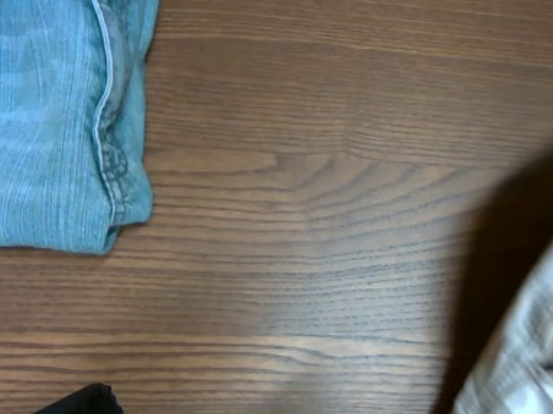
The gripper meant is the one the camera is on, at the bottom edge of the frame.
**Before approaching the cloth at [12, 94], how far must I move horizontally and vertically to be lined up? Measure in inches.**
Jog 7.6 inches to the left and 1.3 inches up.

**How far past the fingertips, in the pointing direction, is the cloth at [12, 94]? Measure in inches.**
It's 8.3 inches.

